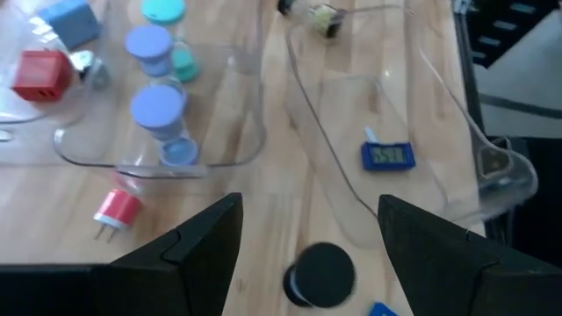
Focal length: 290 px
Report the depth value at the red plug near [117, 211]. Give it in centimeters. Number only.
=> 28
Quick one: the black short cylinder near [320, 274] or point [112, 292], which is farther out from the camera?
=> black short cylinder near [320, 274]
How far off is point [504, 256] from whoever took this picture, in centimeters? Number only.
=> 6
